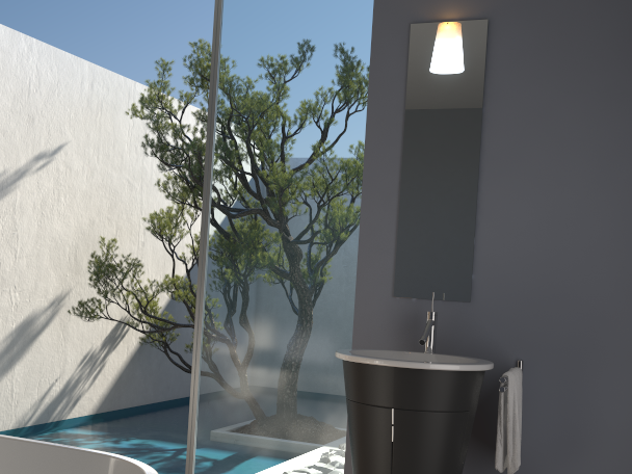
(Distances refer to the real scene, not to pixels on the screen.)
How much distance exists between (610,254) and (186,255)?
5.97 metres

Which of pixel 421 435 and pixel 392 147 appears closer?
pixel 421 435

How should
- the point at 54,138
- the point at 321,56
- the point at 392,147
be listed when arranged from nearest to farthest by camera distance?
1. the point at 392,147
2. the point at 321,56
3. the point at 54,138

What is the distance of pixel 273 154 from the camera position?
4691 mm

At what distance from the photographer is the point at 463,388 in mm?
3601

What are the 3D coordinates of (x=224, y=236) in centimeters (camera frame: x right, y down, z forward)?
(-48, 0, 475)

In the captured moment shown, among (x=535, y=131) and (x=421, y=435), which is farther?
(x=535, y=131)

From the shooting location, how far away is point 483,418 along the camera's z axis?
4.11m

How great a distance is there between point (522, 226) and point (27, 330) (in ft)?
14.2

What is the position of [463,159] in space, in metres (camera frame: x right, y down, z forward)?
(0.66, -0.35, 4.22)

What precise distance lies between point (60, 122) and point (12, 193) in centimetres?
83

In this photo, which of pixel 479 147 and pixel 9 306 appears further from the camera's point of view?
pixel 9 306

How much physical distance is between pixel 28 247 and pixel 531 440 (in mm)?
4389

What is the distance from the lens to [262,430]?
181 inches

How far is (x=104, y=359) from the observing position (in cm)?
801

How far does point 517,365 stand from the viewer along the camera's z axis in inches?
161

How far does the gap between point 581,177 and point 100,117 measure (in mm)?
4888

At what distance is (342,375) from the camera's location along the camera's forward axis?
14.7ft

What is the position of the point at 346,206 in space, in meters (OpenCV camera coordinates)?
(0.15, -0.15, 4.53)

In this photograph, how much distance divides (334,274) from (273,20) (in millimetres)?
1342

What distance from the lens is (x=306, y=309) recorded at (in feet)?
15.0

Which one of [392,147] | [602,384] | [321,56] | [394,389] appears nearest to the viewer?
[394,389]

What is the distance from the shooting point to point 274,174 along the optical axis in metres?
4.68
